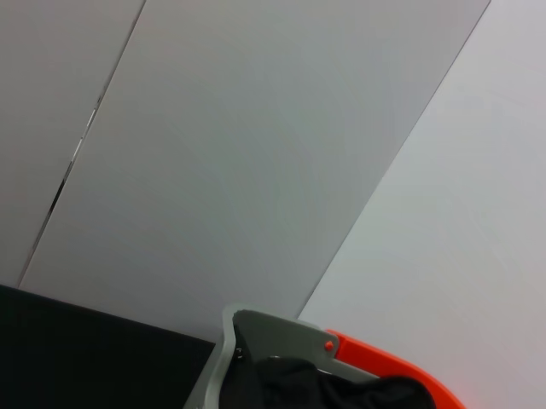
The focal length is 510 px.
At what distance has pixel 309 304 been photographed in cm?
79.1

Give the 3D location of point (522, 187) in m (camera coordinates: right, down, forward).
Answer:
(0.262, -0.020, 0.560)

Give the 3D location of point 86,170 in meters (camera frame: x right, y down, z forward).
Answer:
(-0.231, -0.042, 0.626)

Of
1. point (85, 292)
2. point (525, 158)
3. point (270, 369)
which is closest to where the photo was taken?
point (270, 369)

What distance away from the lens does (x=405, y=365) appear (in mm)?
519

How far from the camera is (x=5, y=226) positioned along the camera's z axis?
62.3cm

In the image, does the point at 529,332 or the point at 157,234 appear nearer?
the point at 529,332

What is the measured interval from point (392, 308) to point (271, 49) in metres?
0.355

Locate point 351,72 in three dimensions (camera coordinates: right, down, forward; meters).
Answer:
(0.096, -0.176, 0.677)

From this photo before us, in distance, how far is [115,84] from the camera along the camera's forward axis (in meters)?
0.599

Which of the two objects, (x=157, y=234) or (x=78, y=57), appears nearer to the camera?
(x=78, y=57)

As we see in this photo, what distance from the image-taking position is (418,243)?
2.139 ft

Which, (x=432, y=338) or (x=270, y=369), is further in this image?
(x=432, y=338)

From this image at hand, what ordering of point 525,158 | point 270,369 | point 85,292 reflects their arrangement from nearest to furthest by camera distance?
1. point 270,369
2. point 525,158
3. point 85,292

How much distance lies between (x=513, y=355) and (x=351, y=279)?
26.5 cm

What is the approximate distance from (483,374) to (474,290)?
0.288 ft

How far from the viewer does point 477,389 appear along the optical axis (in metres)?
0.512

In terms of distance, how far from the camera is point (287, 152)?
2.277ft

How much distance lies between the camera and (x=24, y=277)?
0.651 metres

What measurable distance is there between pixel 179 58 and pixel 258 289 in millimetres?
344

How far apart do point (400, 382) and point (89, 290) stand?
1.353 ft

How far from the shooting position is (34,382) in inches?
20.25

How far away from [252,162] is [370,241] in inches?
7.94
